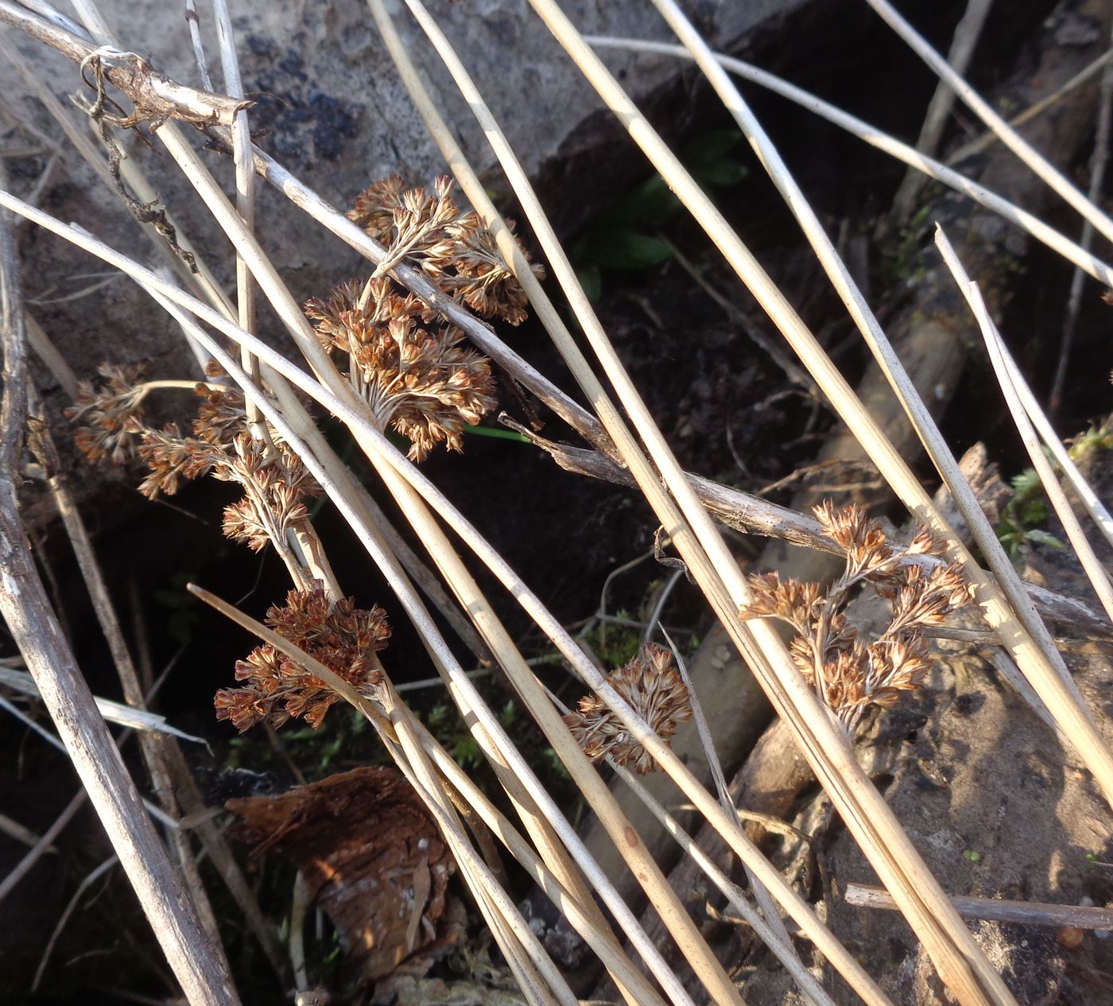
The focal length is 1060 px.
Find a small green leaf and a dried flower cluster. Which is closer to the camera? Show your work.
Small green leaf: pixel (626, 250), depth ~ 14.6 cm
Dried flower cluster: pixel (198, 454), depth ~ 9.2 cm
Depths: 9.2 < 14.6
Answer: dried flower cluster
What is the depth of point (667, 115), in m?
0.142
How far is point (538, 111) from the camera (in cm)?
12.9
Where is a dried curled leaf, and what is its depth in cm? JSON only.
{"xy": [362, 864], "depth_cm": 10.9}
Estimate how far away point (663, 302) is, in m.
0.150
